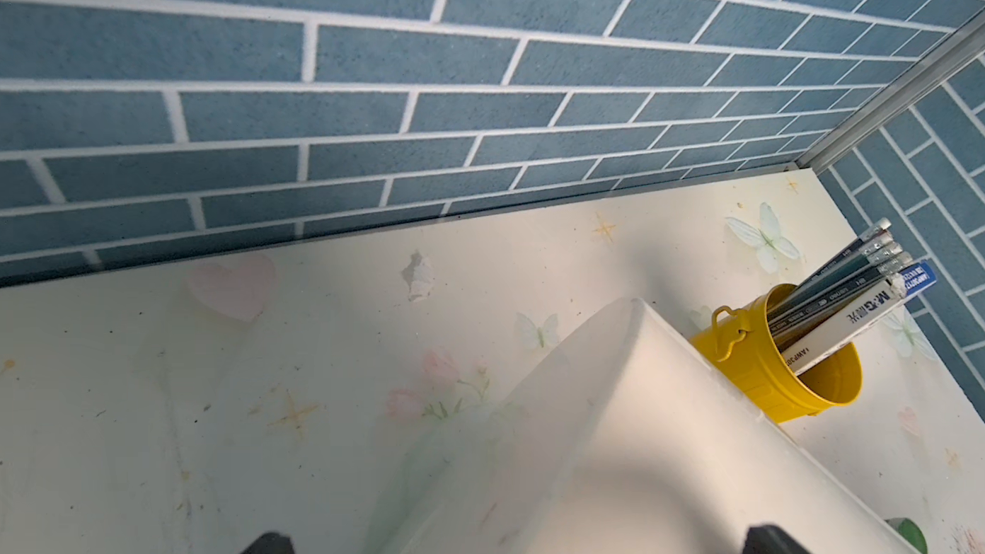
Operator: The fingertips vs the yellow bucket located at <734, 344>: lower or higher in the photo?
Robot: In the photo, the fingertips appear lower than the yellow bucket located at <734, 344>.
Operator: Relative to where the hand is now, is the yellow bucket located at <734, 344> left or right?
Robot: To reach the yellow bucket located at <734, 344>, the hand has to go right.
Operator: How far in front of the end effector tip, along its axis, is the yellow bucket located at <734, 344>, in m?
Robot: The remaining forward travel before the fingers are even with the yellow bucket located at <734, 344> is 0.246 m.
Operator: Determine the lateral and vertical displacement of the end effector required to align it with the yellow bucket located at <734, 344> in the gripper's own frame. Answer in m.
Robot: In the gripper frame, pointing the fingers straight at the yellow bucket located at <734, 344> calls for a shift of 0.171 m right and 0.133 m down.
